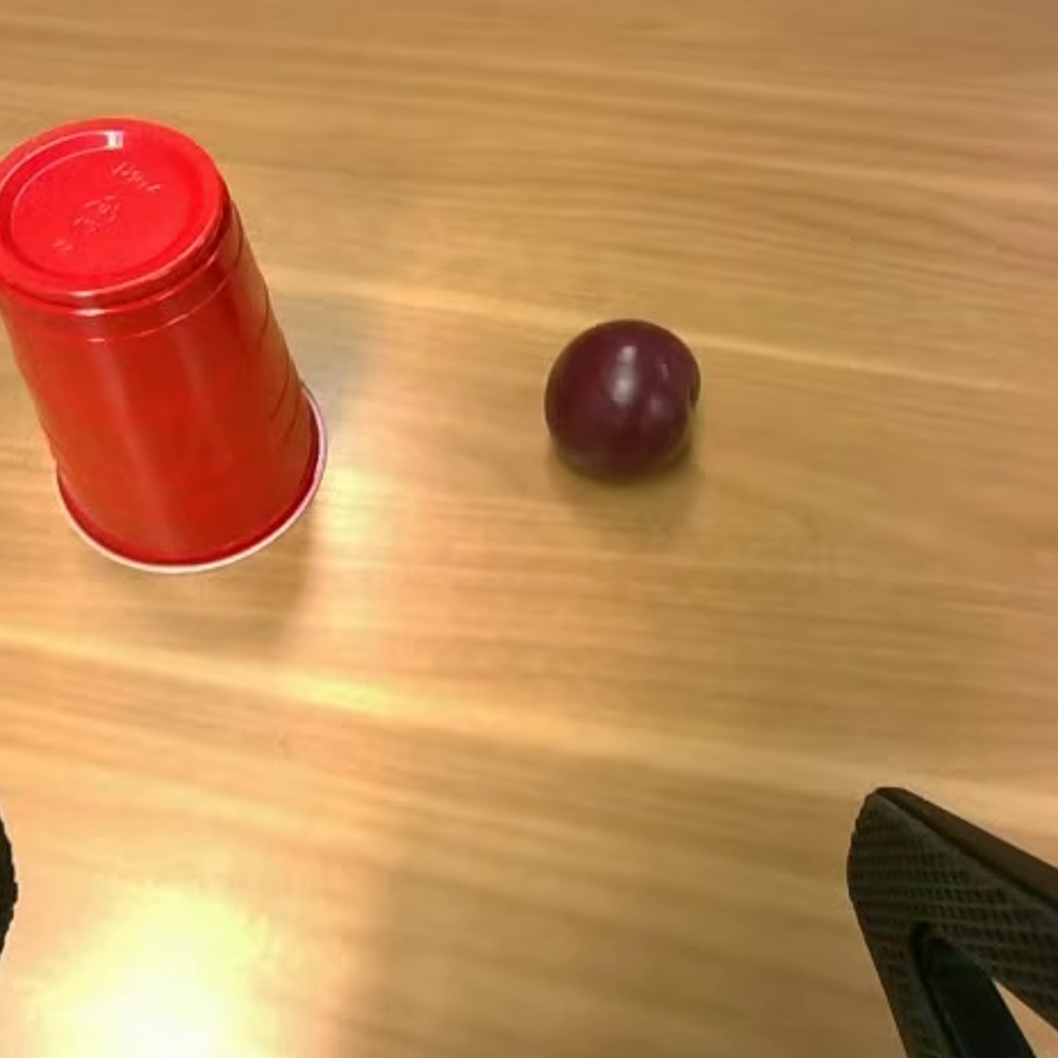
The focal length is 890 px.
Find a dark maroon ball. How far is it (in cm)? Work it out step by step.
Position in the image: (620, 399)
Edges: (622, 319), (622, 478)
Apparent size = 478 - 319 = 159 px
Real size ≈ 5.2 cm
Depth = focal length * real size / apparent size = 890 * 5.2 / 159 = 29.1 cm
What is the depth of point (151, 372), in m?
0.228
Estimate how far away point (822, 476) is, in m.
0.319
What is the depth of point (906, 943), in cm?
7.2
